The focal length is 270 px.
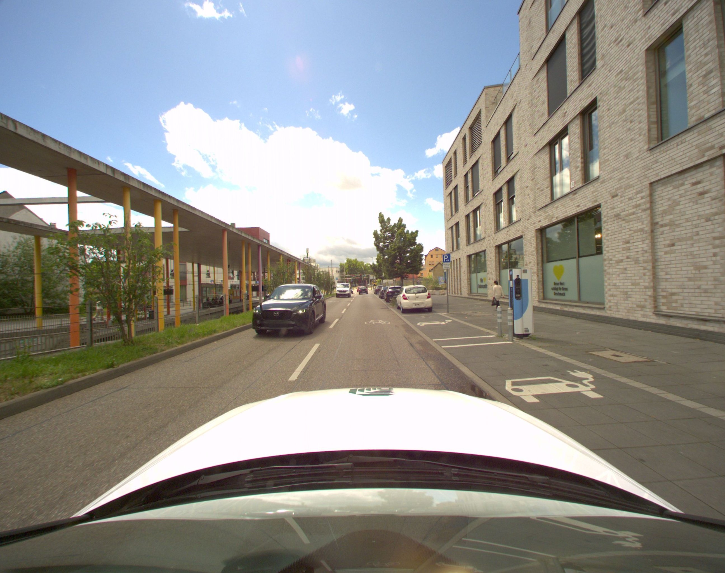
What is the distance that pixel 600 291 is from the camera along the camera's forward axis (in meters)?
9.03

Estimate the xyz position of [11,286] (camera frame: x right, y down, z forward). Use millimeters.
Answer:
(-34131, 167, 25982)

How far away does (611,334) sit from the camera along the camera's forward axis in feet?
22.4

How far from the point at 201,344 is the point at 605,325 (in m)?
11.5

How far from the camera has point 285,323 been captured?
27.7 ft

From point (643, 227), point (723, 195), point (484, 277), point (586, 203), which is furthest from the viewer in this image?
point (484, 277)

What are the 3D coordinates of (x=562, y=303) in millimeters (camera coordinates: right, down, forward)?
(7652, 733, 10621)

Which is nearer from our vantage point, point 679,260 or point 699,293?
point 699,293

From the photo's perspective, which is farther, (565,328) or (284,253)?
(284,253)

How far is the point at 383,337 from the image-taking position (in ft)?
27.0

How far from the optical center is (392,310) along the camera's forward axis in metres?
16.5

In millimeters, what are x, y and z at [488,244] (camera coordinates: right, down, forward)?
(8354, -2768, 18768)

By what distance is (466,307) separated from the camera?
16.4 m

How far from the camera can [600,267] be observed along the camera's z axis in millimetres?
8954

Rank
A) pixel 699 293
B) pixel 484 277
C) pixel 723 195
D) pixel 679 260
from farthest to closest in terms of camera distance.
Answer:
pixel 484 277 > pixel 679 260 > pixel 699 293 > pixel 723 195

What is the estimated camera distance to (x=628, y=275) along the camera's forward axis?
761 centimetres

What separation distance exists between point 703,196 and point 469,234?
687 inches

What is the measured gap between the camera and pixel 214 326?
8954mm

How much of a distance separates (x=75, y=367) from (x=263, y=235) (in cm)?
6741

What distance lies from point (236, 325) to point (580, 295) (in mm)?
12401

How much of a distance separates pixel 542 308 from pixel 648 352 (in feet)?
24.7

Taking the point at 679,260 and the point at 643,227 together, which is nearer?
the point at 679,260

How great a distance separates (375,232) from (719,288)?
16309mm
